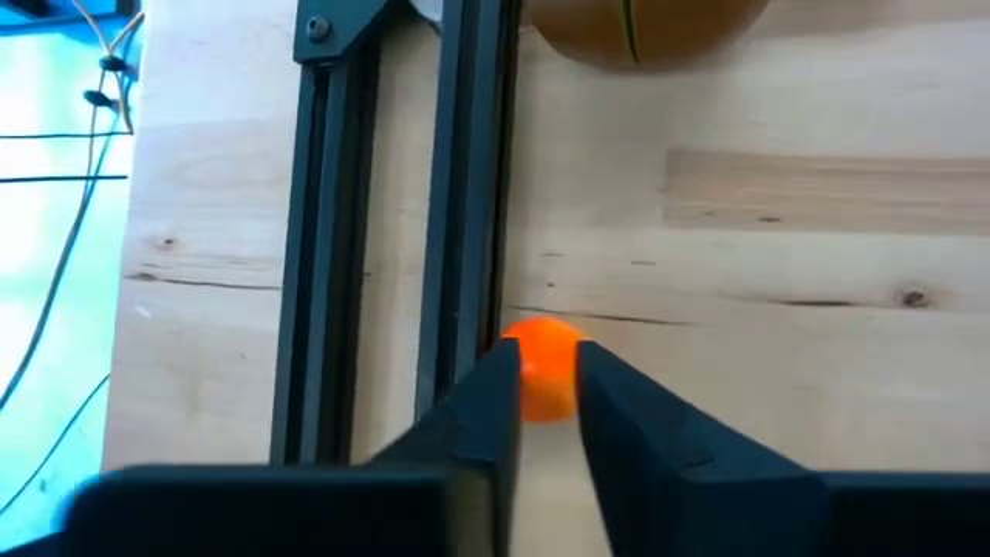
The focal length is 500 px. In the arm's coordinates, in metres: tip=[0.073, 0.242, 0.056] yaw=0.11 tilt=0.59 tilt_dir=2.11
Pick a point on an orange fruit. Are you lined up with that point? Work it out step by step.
Orange fruit: pixel (542, 344)
Spot straight below the gripper: (560, 370)
Error right in the picture ≈ -0.005 m
Error up in the picture ≈ 0.008 m
Picture right, in the arm's axes = (cos(yaw), sin(yaw)) = (cos(0.11), sin(0.11)) = (0.994, 0.110)
Picture up, in the arm's axes = (-sin(yaw), cos(yaw)) = (-0.110, 0.994)
Move = error right · picture right + error up · picture up = -0.005 · (0.994, 0.110) + 0.008 · (-0.110, 0.994) = (-0.006, 0.007) m
Target = tip + move = (0.073, 0.242) + (-0.006, 0.007) = (0.067, 0.249) m
Distance to move = √((-0.006)² + 0.007²) = 0.009 m
Lined up (within 0.02 m)? 0.009 < 0.02, so yes
